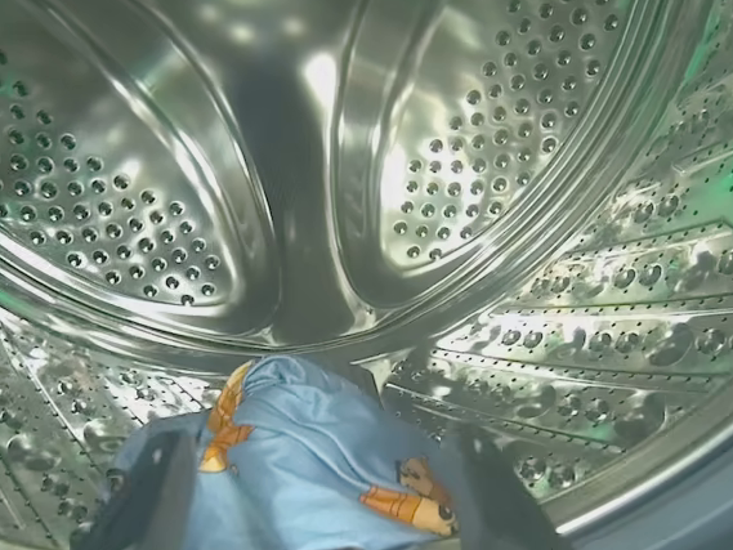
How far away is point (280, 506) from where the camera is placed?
183mm

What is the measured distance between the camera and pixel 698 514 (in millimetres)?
166

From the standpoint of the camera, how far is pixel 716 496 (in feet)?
0.54

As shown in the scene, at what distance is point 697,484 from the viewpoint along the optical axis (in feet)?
0.56

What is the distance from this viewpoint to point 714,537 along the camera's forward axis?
158 mm

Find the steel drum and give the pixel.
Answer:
(28,164)
